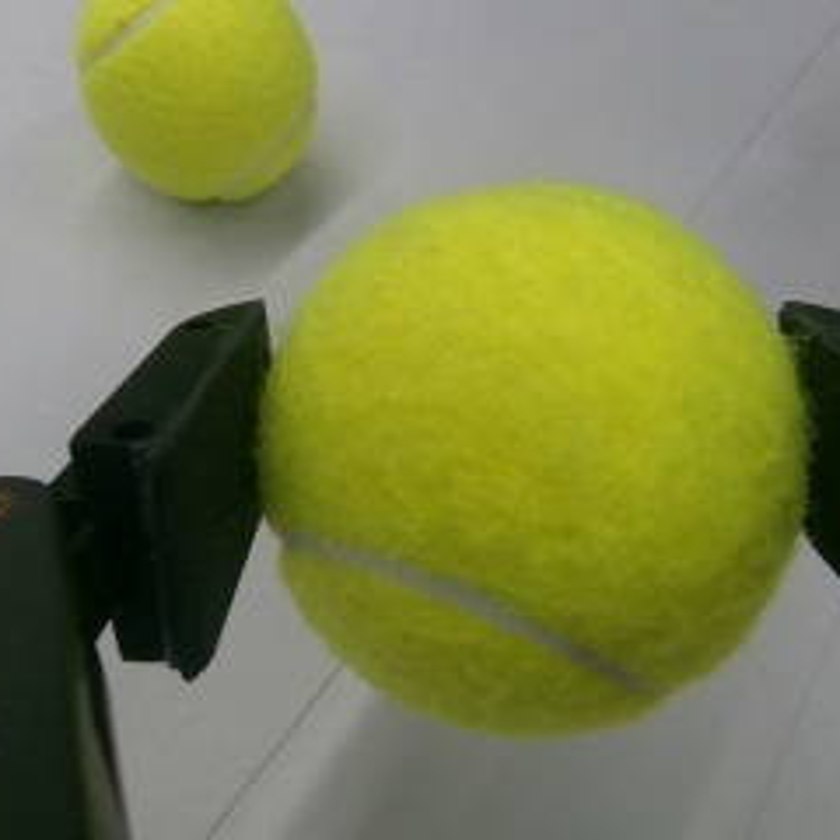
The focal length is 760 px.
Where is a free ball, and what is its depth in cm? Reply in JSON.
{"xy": [197, 89], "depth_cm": 19.3}
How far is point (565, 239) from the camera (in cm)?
8.7
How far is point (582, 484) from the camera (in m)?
0.080
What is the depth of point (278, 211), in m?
0.238
